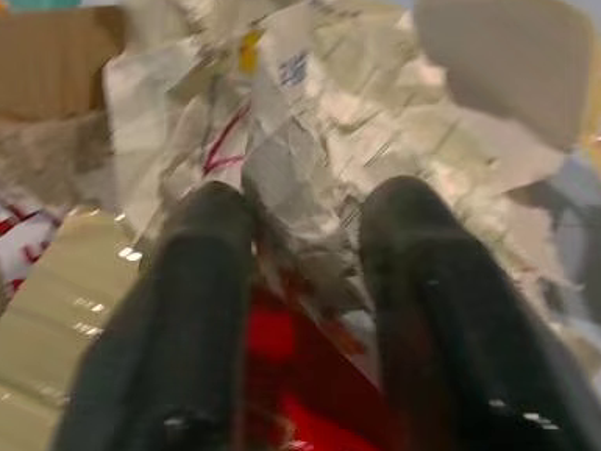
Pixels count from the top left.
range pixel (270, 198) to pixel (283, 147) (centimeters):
0.9
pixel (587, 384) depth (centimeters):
6.9
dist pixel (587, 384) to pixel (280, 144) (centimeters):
5.9
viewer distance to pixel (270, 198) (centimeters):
10.7
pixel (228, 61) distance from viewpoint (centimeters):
14.6
